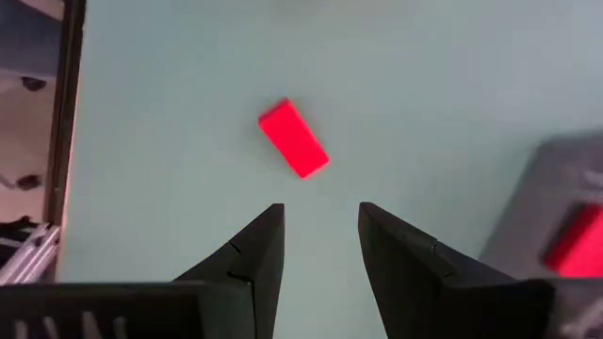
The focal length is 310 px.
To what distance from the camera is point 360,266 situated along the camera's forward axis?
25.5cm

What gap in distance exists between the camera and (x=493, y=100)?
23.4 centimetres

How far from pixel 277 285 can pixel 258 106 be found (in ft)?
0.610

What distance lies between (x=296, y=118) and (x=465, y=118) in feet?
0.432

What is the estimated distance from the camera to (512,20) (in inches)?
8.99

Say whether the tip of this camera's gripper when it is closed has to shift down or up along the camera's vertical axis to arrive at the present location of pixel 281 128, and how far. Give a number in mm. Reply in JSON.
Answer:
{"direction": "up", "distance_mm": 49}

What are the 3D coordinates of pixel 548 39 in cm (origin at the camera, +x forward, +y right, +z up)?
(22.7, 18.6, 9.7)

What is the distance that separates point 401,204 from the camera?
0.248 m

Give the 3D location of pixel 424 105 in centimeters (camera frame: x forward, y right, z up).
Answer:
(24.0, 9.8, 5.0)

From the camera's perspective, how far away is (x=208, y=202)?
263 millimetres

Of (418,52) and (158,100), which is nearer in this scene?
(418,52)

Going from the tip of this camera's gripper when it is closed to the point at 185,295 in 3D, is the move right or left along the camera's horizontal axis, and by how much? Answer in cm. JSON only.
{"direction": "left", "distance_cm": 2.3}

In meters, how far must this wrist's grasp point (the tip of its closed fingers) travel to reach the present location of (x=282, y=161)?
0.149

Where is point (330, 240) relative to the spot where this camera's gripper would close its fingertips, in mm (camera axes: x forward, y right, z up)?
(147, 15, -41)

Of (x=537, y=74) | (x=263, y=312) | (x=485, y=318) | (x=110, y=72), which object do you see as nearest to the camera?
(x=485, y=318)

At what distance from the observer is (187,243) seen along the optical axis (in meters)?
0.268

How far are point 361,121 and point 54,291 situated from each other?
0.230 m

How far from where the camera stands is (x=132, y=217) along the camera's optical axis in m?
0.271

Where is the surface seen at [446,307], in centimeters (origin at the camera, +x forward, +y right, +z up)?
(5.7, 2.7, -2.6)

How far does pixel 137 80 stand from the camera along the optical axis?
0.853 feet

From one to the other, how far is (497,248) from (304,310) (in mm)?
165

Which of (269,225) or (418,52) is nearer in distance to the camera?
(269,225)

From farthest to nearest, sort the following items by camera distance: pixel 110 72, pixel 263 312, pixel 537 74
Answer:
pixel 110 72, pixel 537 74, pixel 263 312

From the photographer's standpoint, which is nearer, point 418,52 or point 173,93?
point 418,52

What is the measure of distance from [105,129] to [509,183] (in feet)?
1.111

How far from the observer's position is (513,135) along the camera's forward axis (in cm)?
23.5

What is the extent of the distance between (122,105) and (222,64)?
9.5cm
